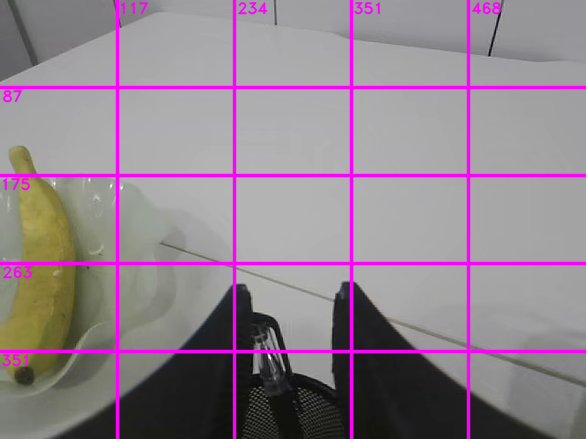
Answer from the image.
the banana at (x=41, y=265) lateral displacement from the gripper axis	Left 19 centimeters
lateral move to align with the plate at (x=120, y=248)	Left 14 centimeters
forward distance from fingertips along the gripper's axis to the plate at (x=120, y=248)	25 centimeters
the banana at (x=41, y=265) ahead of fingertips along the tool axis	21 centimeters
